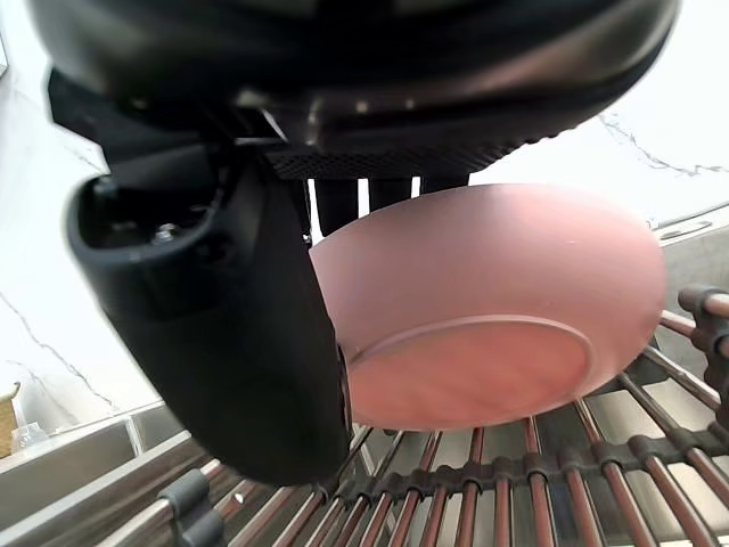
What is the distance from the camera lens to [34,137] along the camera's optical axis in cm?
67.7

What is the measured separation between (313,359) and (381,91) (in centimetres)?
4.9

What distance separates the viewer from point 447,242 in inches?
3.69

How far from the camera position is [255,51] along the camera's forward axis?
44 mm

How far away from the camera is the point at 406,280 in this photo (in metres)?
0.094

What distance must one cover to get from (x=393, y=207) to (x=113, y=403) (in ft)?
2.666

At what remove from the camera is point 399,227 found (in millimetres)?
97

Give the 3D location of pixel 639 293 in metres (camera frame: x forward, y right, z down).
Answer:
(0.102, 0.082, 0.004)

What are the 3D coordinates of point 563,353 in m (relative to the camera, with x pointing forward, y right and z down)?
(0.104, 0.059, 0.022)

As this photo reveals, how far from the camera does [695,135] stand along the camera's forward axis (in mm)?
308

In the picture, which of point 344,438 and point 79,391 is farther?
point 79,391

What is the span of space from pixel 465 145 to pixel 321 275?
53 millimetres

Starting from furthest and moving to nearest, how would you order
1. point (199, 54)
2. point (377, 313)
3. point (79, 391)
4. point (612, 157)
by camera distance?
point (79, 391)
point (612, 157)
point (377, 313)
point (199, 54)

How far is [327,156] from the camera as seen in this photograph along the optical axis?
6.9 centimetres

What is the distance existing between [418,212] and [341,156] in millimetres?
34

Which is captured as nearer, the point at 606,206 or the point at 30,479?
the point at 606,206

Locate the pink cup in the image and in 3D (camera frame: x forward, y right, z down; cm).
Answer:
[501, 308], at (9.3, 3.7, 0.8)

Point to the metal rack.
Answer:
(513, 501)

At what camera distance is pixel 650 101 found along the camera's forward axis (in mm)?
320
